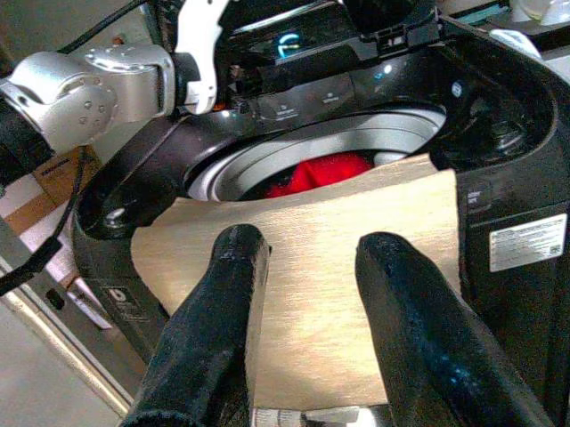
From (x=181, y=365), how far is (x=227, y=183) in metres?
0.659

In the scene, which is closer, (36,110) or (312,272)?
(36,110)

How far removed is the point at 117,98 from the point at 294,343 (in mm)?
298

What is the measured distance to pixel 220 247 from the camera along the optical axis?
0.287 feet

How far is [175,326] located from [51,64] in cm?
26.2

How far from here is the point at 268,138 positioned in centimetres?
74.8

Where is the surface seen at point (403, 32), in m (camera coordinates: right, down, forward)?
(0.186, -0.275, 0.555)

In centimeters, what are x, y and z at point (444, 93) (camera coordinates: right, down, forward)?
(22.2, -15.9, 49.2)

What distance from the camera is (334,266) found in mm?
346

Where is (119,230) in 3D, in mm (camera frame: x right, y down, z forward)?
(-194, 26, 425)

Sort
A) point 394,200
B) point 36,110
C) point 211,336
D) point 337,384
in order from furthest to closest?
1. point 337,384
2. point 394,200
3. point 36,110
4. point 211,336

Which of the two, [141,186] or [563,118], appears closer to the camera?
[563,118]

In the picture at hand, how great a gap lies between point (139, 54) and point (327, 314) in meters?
0.295

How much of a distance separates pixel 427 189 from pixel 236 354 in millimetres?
280

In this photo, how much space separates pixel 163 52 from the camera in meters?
0.302

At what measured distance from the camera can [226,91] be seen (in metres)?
0.348

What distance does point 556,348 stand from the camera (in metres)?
0.386

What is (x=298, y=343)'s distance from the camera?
0.395 meters

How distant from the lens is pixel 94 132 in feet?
0.900

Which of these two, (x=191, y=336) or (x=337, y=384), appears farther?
(x=337, y=384)

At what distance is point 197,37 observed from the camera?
1.020ft

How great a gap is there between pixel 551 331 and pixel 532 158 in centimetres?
20.6

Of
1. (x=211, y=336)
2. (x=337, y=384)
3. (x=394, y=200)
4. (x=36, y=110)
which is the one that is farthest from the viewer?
(x=337, y=384)
